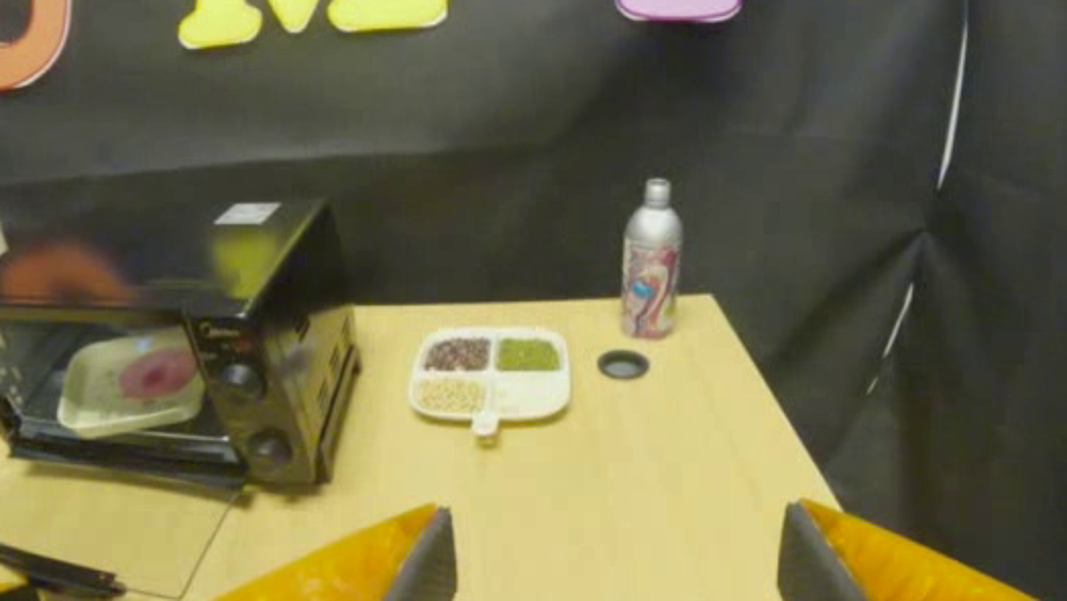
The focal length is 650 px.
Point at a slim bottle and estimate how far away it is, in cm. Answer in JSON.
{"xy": [650, 253], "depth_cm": 66.2}
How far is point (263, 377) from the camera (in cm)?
41.0
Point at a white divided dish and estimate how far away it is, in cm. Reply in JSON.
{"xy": [487, 396], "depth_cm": 59.6}
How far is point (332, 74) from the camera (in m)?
0.69
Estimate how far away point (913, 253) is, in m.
0.90
